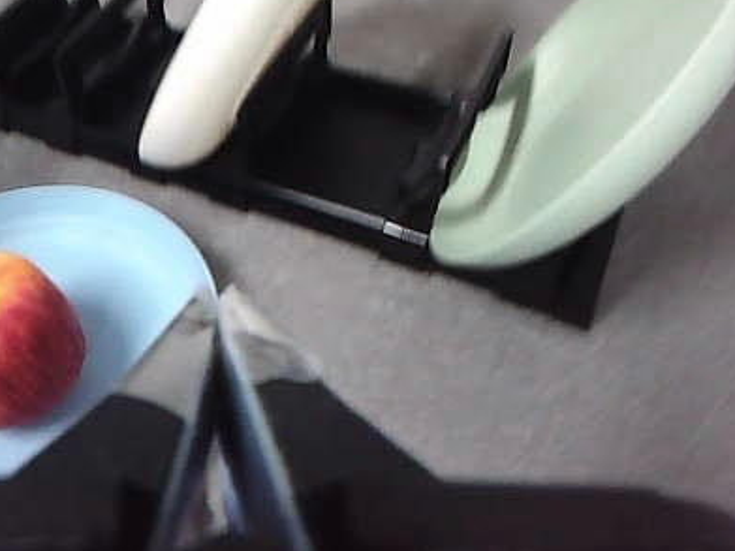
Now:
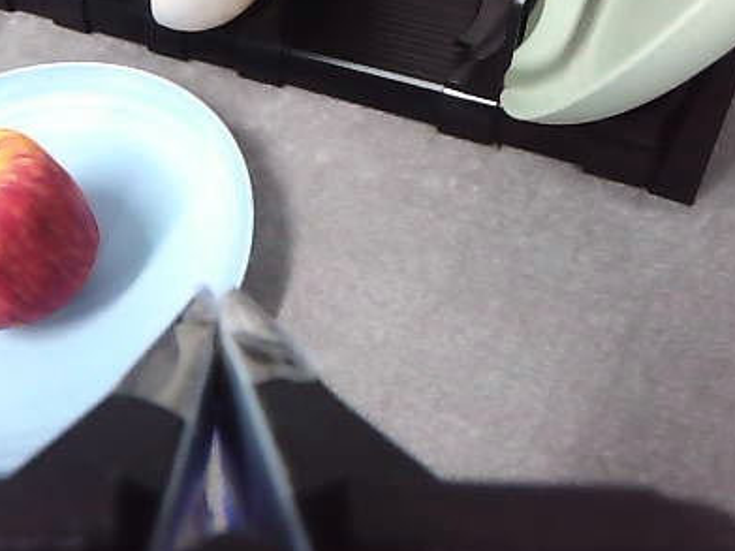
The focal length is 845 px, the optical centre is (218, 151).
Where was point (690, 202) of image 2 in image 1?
[588, 327]
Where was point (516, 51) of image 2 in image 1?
[442, 197]
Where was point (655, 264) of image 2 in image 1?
[556, 383]
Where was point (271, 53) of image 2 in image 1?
[239, 182]
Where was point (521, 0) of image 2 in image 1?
[445, 160]
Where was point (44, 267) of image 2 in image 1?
[39, 377]
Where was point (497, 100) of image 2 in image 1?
[428, 235]
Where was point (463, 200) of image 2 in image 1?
[399, 321]
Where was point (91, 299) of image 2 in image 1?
[76, 403]
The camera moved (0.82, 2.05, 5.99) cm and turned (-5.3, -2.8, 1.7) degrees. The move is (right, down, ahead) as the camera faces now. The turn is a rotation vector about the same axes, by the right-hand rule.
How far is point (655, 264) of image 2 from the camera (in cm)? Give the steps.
Same point in image 1: (556, 383)
Lens distortion: small
Corrected for the turn = (556, 383) rotated by (5.3, 2.8, -1.7) degrees = (603, 294)
Disparity in x = 603 - 655 = -52 px
Pixels from centre = 603 - 218 = 385 px
Depth = (focal length * move right - pixels from centre * move ahead) / disparity = (845 * 0.82 - 385 * 5.99) / (-52) = (692.9 - 2306.15) / (-52) = -1613.25 / (-52) = 31.0 cm
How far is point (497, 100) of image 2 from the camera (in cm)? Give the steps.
Same point in image 1: (428, 235)
Lens distortion: small
Corrected for the turn = (428, 235) rotated by (5.3, 2.8, -1.7) degrees = (473, 150)
Disparity in y = 150 - 100 = 50 px
Pixels from centre = 150 - 151 = -1 px
Depth = (focal length * move down - pixels from centre * move ahead) / disparity = (845 * 2.05 - (-1) * 5.99) / 50 = (1732.25 - (-5.99)) / 50 = 1738.24 / 50 = 34.8 cm
